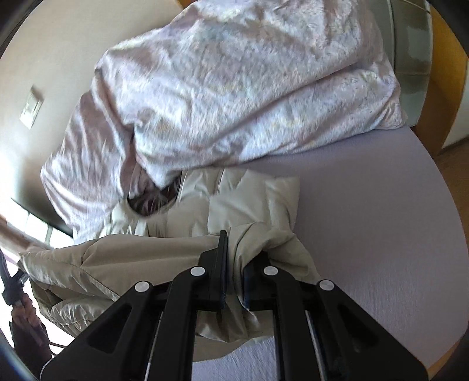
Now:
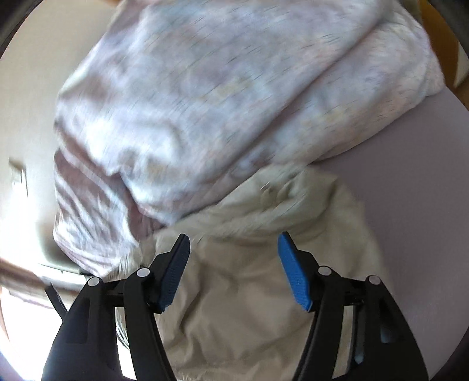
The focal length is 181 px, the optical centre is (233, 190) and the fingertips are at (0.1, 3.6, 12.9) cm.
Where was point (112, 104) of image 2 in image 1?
[154, 73]
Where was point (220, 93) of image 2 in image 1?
[225, 88]
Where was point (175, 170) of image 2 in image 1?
[176, 132]
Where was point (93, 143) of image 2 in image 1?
[123, 96]
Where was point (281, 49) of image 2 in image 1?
[269, 72]
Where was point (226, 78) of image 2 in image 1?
[231, 81]
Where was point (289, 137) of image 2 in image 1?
[260, 131]
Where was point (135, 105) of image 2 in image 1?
[170, 79]
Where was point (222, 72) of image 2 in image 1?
[230, 77]
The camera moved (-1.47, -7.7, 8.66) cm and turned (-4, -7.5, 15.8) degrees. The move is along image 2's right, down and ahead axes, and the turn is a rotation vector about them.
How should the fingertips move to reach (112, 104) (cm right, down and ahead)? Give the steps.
Match in image 1: (154, 73)
Lens distortion: too large to triangulate
Depth by eye ≈ 16.3 cm
Right of the camera ≈ -14.5 cm
Down from the camera ≈ -10.4 cm
Offset = (right, down, depth) − fingertips = (-14.5, -10.4, 16.3) − (0.1, 3.6, 12.9) = (-14.6, -14.0, 3.4) cm
Would closing now pinch that exact spot? no
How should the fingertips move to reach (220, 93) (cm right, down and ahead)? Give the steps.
Match in image 1: (225, 88)
Lens distortion: too large to triangulate
Depth by eye ≈ 15.4 cm
Right of the camera ≈ -1.3 cm
Down from the camera ≈ -9.3 cm
Offset = (right, down, depth) − fingertips = (-1.3, -9.3, 15.4) − (0.1, 3.6, 12.9) = (-1.4, -12.9, 2.5) cm
Would closing now pinch that exact spot? no
